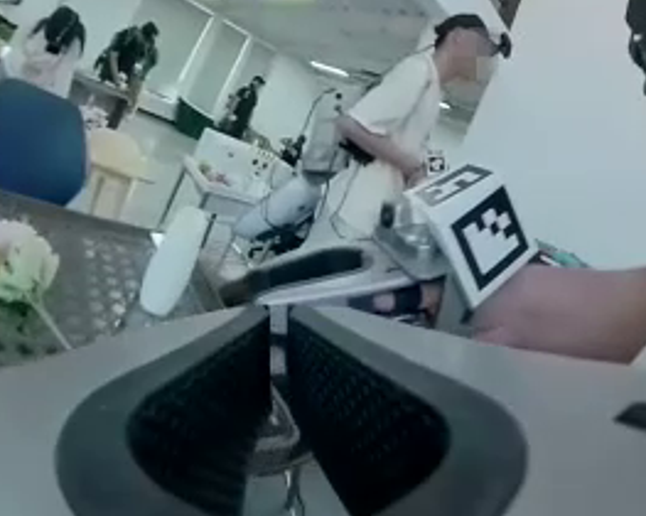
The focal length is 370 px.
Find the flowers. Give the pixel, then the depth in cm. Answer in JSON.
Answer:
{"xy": [8, 259], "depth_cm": 46.7}

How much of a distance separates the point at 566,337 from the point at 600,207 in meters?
3.31

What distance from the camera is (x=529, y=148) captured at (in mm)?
3060

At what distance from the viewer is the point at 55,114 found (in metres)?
0.90

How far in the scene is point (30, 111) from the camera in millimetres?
849

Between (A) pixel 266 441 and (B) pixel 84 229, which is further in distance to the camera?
(B) pixel 84 229

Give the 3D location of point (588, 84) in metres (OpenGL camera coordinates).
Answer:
(2.420, 1.342, -2.715)

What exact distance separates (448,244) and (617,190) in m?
3.46

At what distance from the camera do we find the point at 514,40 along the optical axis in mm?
3019

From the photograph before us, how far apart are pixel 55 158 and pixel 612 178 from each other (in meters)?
3.72

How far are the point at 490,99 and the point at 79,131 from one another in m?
3.48

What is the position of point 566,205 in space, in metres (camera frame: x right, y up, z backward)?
(2.076, 0.329, -2.935)

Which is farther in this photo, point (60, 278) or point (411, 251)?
point (60, 278)

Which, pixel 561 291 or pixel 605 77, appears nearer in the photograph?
pixel 561 291

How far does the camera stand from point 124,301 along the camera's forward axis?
67.9 centimetres

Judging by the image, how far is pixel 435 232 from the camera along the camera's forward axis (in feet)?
0.76

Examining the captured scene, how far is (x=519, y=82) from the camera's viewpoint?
9.993 feet

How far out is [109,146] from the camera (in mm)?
1891
